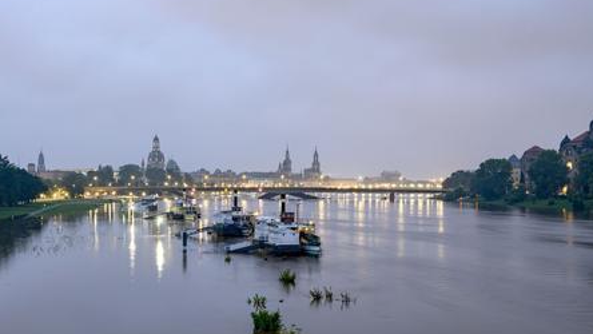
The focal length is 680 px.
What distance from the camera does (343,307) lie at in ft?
156

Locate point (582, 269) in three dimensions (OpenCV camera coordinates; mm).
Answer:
(29032, 10424, 71472)

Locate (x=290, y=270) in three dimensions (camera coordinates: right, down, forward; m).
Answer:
(-0.63, 10.33, 67.86)

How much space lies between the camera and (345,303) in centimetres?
4912

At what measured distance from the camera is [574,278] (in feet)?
213

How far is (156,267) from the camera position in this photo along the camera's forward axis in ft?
222

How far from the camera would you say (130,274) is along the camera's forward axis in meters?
62.8

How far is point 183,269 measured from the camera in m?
67.2

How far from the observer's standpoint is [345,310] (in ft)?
153

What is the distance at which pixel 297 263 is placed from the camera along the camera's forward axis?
2896 inches

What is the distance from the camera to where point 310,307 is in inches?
1866

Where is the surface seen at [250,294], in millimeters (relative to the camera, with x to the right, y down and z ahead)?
(-3580, 9868, 52354)
